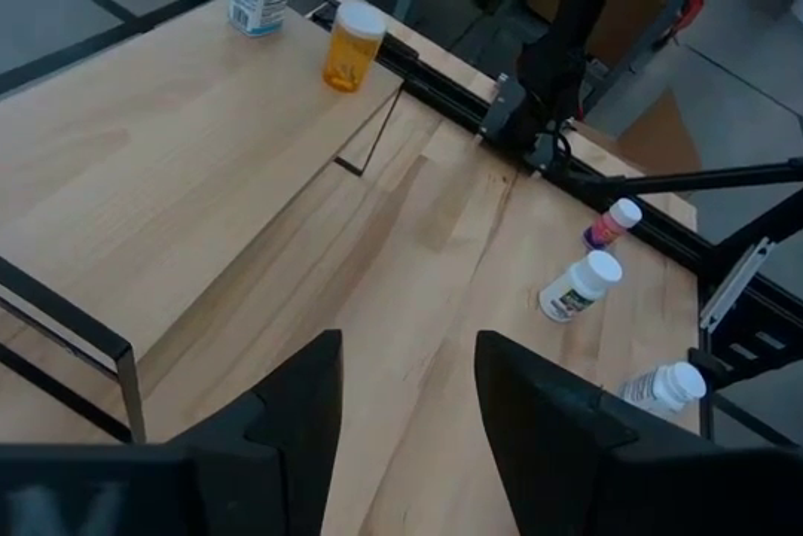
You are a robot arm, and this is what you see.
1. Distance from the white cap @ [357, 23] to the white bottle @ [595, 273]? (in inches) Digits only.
14
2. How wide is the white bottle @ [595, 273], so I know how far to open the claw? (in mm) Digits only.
45
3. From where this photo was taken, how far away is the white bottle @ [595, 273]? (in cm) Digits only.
54
